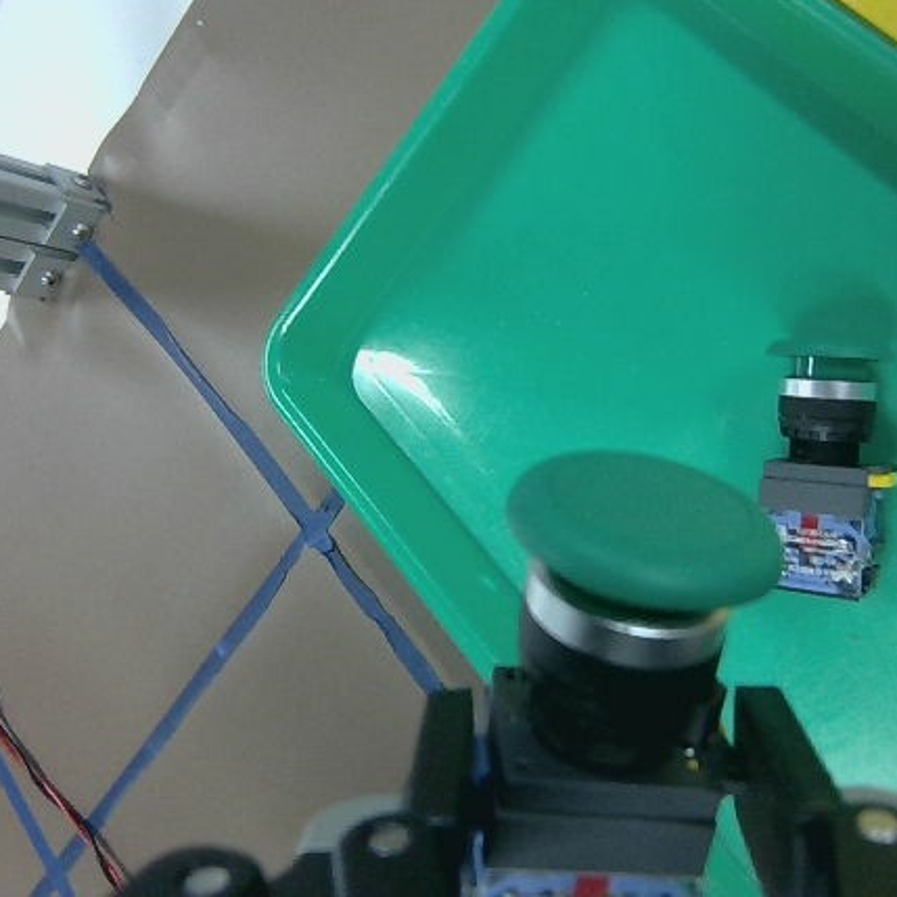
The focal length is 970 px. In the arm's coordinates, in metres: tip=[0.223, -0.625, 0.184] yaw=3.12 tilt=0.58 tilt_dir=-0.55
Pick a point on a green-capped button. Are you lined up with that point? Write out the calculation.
Green-capped button: pixel (636, 586)
Going straight down, the gripper lands at: (602, 745)
Gap right in the image ~ 0.020 m
Gap up in the image ~ 0.026 m
Image right, in the arm's axes = (cos(yaw), sin(yaw)) = (cos(3.12), sin(3.12)) = (-1.000, 0.022)
Image up, in the arm's axes = (-sin(yaw), cos(yaw)) = (-0.022, -1.000)
Move = gap right * image right + gap up * image up = 0.020 * (-1.000, 0.022) + 0.026 * (-0.022, -1.000) = (-0.021, -0.026) m
New position = tip + move = (0.223, -0.625) + (-0.021, -0.026) = (0.202, -0.651) m
Length of the move = sqrt((-0.021)**2 + (-0.026)**2) = 0.033 m
Lined up (within 0.02 m)? 0.033 >= 0.02, so no
